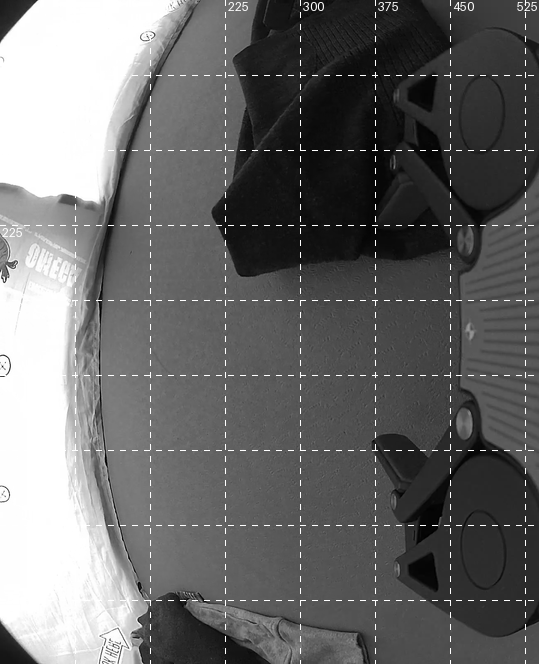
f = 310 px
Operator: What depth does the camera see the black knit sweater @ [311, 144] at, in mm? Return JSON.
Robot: {"result_mm": 131}
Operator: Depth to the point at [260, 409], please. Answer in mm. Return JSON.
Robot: {"result_mm": 209}
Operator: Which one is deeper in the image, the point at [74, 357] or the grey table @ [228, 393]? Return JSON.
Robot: {"result": "point at [74, 357]"}
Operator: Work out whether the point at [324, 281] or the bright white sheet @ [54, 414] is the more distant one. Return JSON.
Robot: {"result": "bright white sheet @ [54, 414]"}
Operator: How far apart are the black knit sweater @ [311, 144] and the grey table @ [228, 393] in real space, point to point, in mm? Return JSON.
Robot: {"result_mm": 176}
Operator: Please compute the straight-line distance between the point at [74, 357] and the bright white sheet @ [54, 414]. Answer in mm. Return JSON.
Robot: {"result_mm": 89}
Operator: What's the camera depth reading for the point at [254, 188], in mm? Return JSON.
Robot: {"result_mm": 134}
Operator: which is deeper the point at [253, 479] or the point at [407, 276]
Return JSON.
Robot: {"result": "point at [253, 479]"}
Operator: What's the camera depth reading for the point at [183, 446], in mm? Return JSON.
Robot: {"result_mm": 257}
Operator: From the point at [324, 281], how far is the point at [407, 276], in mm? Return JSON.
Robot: {"result_mm": 50}
